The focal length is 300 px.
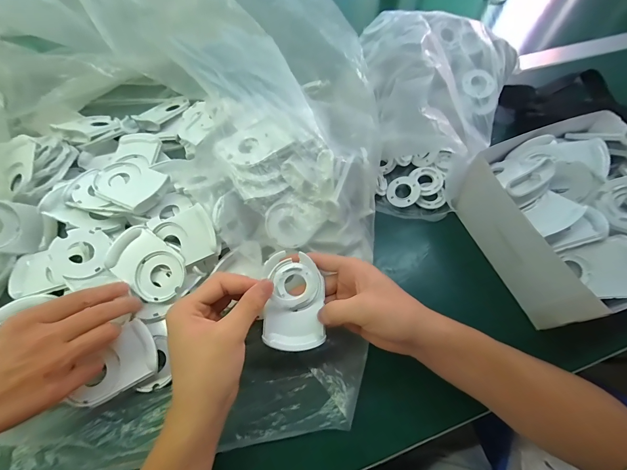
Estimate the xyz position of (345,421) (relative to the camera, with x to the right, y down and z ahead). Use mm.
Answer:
(30, 177, 286)

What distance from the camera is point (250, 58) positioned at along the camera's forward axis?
14.38 inches

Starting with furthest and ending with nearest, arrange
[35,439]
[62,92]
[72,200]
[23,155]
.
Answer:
1. [62,92]
2. [23,155]
3. [72,200]
4. [35,439]

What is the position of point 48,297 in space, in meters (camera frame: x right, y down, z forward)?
(-0.281, 0.066, 0.320)

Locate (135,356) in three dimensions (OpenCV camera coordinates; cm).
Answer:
(-17.4, 11.9, 29.6)

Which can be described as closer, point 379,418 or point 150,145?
point 379,418

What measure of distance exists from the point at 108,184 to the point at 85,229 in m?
0.056

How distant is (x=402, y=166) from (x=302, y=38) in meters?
0.228

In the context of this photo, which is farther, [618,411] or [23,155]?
[23,155]

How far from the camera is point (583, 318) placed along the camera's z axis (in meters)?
0.284

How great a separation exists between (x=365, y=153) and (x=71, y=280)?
0.341m

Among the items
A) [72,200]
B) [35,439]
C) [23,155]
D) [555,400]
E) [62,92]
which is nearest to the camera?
[555,400]

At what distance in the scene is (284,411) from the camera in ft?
0.986

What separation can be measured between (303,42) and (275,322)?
14.93 inches

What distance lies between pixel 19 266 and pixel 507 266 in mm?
555

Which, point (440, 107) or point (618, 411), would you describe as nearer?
point (618, 411)

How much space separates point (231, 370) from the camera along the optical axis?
0.770 feet

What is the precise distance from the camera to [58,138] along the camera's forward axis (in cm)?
40.0

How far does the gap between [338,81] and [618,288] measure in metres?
0.398

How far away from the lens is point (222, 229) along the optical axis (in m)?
0.314

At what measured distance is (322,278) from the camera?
296 mm

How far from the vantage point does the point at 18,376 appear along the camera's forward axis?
0.224 meters

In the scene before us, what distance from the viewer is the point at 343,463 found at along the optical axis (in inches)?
11.06
